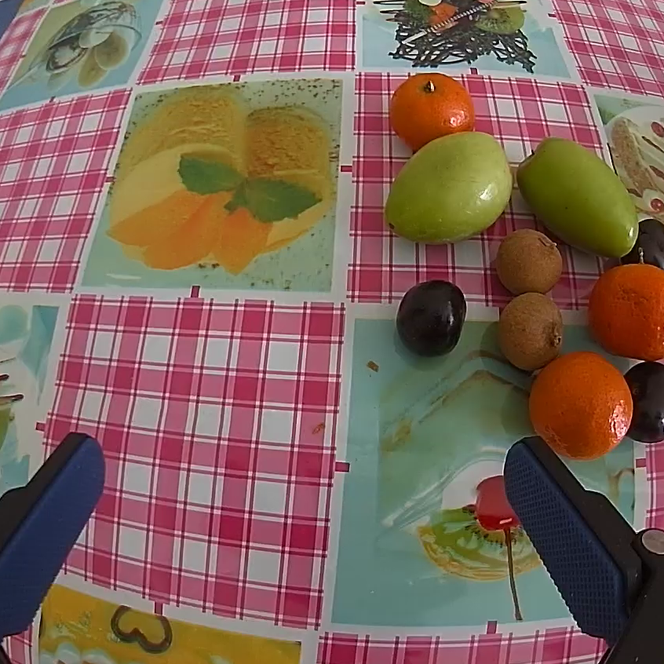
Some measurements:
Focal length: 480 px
Question: Splitting the image down the middle and listing items per half, on which half's list, right or left, does the dark plum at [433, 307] not appear?
Answer: left

Question: Suppose the dark plum moved straight down the image without any sideways drift. Would it end up in the right half of the frame?
Answer: yes

